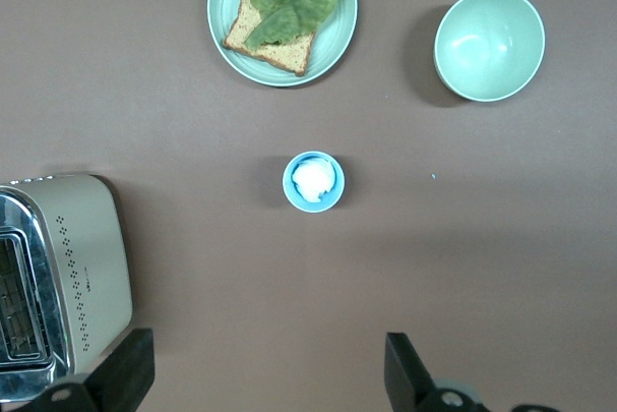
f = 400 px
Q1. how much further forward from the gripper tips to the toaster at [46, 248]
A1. 0.266 m

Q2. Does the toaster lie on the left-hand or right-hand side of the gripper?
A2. Left

